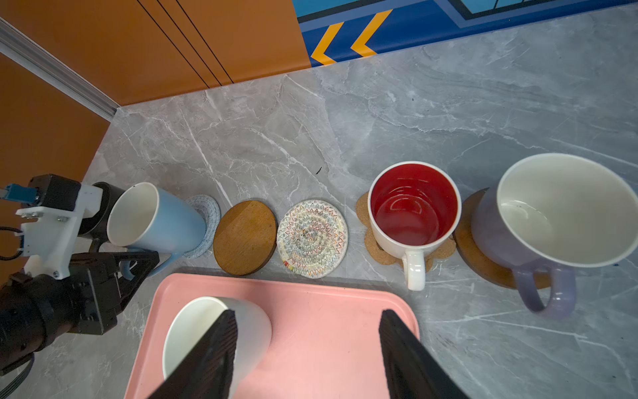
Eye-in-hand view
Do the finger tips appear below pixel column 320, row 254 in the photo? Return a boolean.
True.
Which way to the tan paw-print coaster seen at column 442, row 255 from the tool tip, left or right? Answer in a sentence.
With the gripper as reference, the tan paw-print coaster seen at column 442, row 255 sits to the right.
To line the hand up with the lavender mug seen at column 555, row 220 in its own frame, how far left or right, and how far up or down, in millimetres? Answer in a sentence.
Aligning the claw with the lavender mug seen at column 555, row 220 in the gripper frame takes 254 mm right and 40 mm down.
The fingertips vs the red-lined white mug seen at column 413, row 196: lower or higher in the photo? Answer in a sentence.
In the photo, the fingertips appear lower than the red-lined white mug seen at column 413, row 196.
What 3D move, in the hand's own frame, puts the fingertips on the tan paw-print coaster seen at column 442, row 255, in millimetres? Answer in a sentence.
Measured from the fingertips in the gripper's frame, the tan paw-print coaster seen at column 442, row 255 lies 158 mm right, 94 mm down and 143 mm forward.
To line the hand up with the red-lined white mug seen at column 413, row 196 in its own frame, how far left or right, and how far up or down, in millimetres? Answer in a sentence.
The sideways and vertical offset from the gripper's axis to the red-lined white mug seen at column 413, row 196 is 131 mm right and 42 mm down.
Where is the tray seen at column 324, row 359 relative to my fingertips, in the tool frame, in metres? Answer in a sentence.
The TCP reaches the tray seen at column 324, row 359 after a tool-frame translation of 0.018 m right, 0.195 m down and 0.091 m forward.
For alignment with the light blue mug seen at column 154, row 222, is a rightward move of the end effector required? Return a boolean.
false
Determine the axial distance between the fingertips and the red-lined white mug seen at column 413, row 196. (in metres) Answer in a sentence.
Along the gripper's pointing direction, the red-lined white mug seen at column 413, row 196 lies ahead of the fingertips by 0.187 m.
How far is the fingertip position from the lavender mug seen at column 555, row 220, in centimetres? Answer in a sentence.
From the end effector fingertips to the lavender mug seen at column 555, row 220 it is 28.7 cm.
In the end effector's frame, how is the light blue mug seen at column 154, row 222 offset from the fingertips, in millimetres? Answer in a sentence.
In the end effector's own frame, reaching the light blue mug seen at column 154, row 222 takes a move of 195 mm left, 71 mm down and 178 mm forward.
